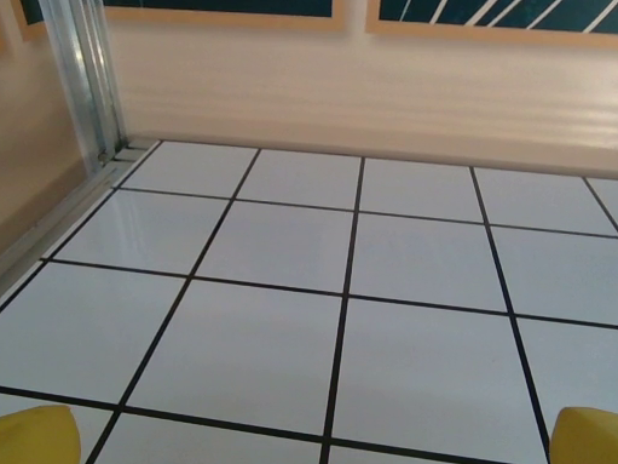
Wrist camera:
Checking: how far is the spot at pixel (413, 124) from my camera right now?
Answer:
around 47.0 cm
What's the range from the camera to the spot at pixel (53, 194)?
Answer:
around 45.8 cm
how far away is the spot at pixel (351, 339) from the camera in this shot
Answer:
around 26.4 cm
